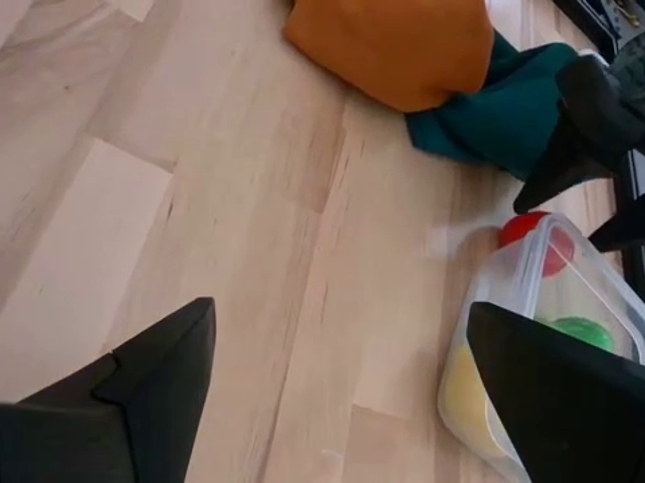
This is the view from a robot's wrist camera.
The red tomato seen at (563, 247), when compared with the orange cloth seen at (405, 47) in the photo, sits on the right.
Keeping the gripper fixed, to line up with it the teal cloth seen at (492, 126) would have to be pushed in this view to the left.
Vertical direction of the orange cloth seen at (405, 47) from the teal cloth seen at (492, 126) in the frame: up
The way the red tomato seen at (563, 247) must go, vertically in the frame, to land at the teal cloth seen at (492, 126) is up.
